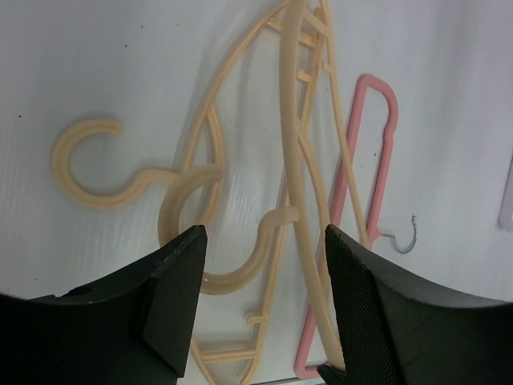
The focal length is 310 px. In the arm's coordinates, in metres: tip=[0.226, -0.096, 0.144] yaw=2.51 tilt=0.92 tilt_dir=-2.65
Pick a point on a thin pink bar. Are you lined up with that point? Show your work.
Thin pink bar: pixel (305, 372)
Going straight down, the gripper lands at: (187, 207)
Gap right in the picture ≈ 0.131 m
Gap up in the picture ≈ -0.192 m
Picture right, in the arm's axes = (cos(yaw), sin(yaw)) = (cos(2.51), sin(2.51)) = (-0.807, 0.590)
Picture up, in the arm's axes = (-sin(yaw), cos(yaw)) = (-0.590, -0.807)
Move = gap right × picture right + gap up × picture up = 0.131 × (-0.807, 0.590) + (-0.192) × (-0.590, -0.807) = (0.008, 0.232) m
Target = tip + move = (0.226, -0.096) + (0.008, 0.232) = (0.234, 0.136) m
Distance to move = √(0.008² + 0.232²) = 0.232 m
Lined up (within 0.02 m)? 0.232 ≥ 0.02, so no
